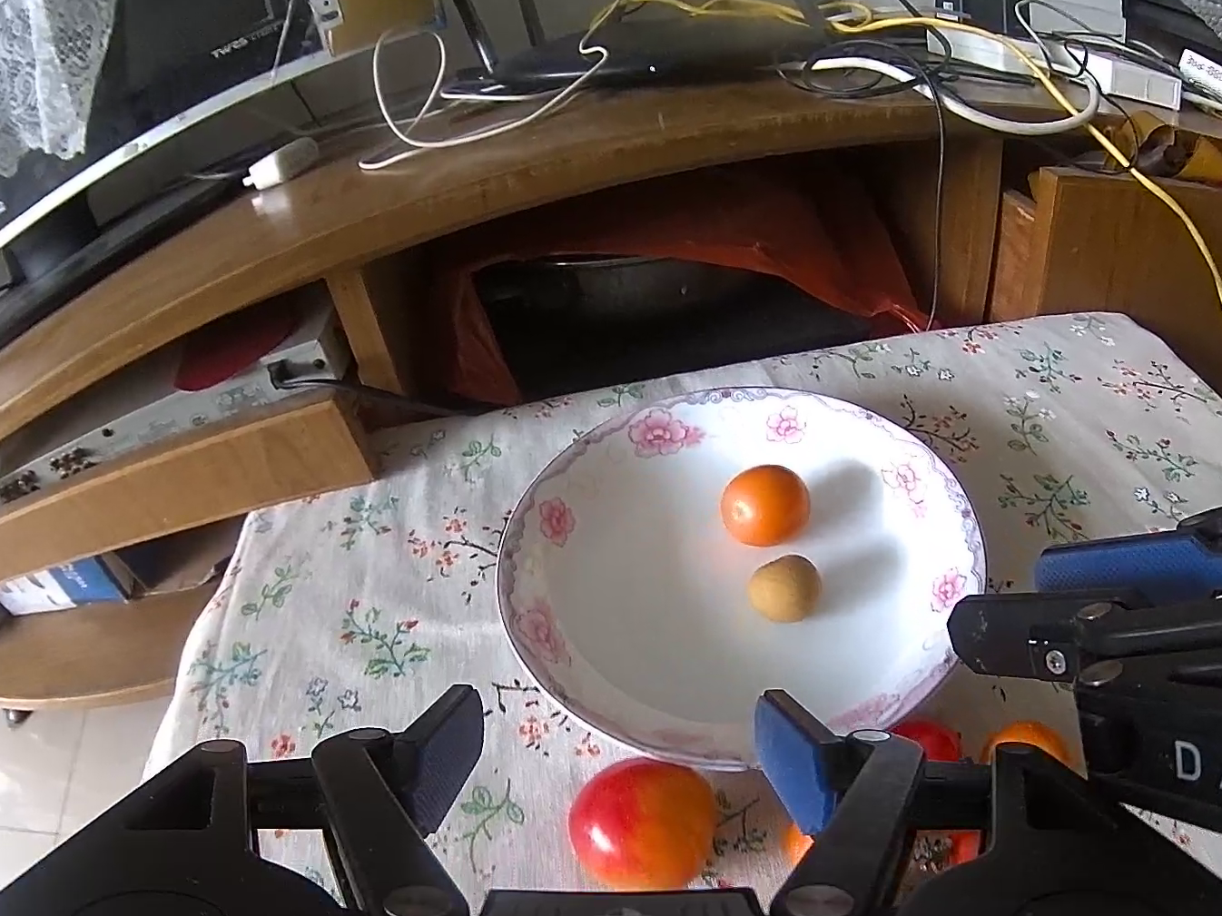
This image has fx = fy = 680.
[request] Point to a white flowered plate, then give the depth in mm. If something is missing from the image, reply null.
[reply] column 533, row 497, 278 millimetres
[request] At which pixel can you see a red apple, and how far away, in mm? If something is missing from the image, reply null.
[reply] column 644, row 824, 176 millimetres
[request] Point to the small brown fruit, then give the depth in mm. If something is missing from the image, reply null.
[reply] column 786, row 588, 239 millimetres
